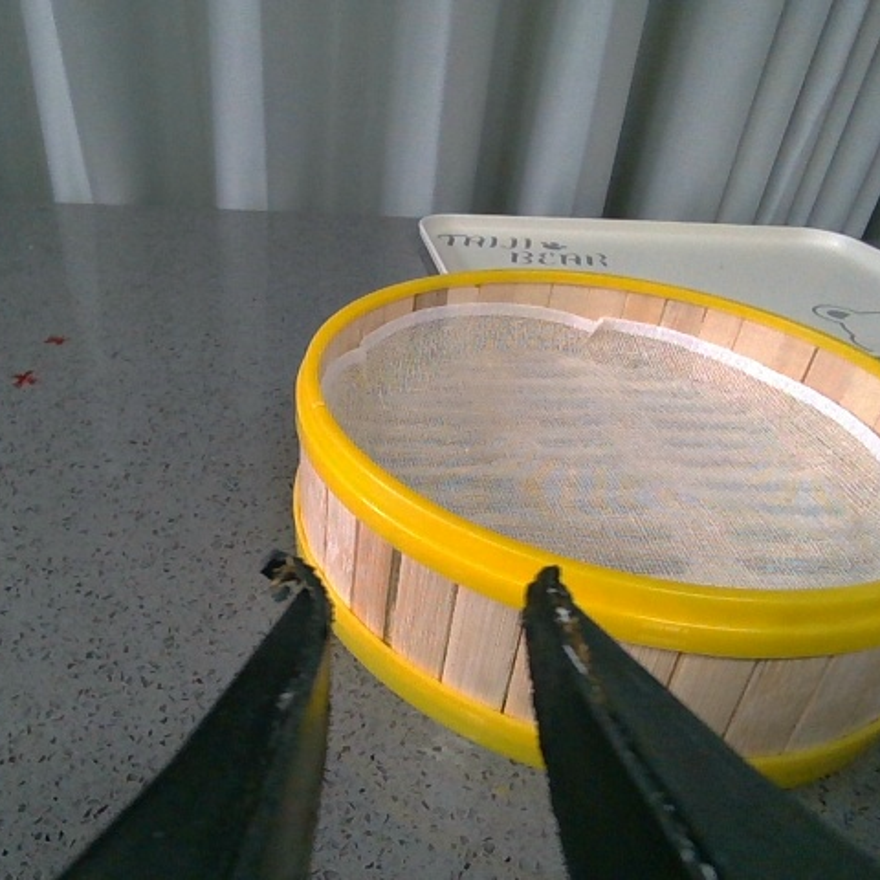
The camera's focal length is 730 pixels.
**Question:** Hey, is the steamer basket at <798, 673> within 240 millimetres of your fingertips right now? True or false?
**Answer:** true

